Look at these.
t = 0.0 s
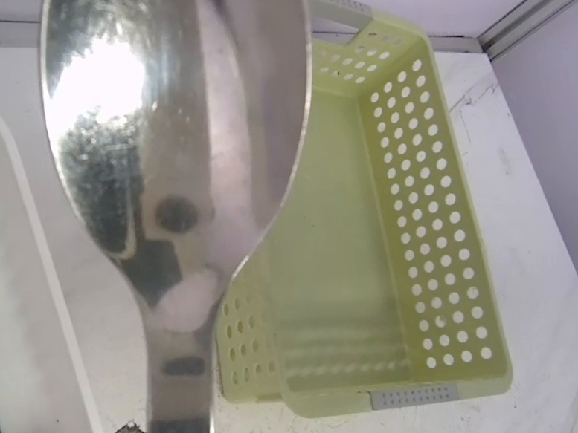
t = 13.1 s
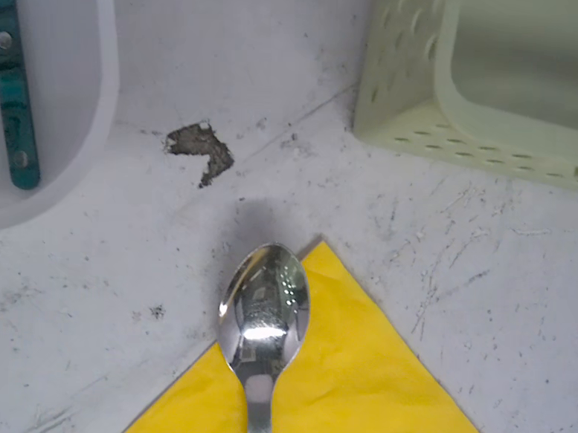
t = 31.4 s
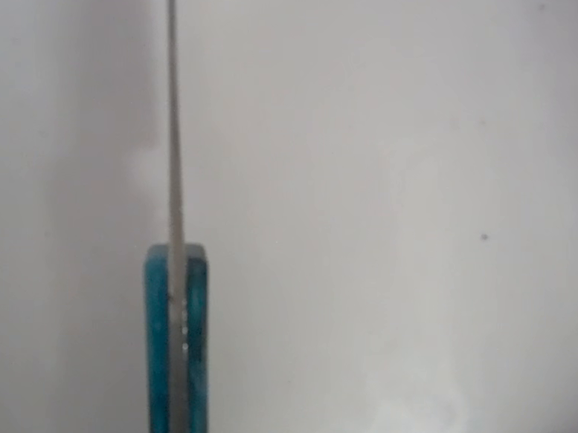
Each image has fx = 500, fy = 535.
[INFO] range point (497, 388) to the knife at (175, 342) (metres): 0.062
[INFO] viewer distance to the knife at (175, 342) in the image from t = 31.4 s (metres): 0.068
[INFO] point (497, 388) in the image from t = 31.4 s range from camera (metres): 0.098
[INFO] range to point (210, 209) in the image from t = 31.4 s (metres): 0.085
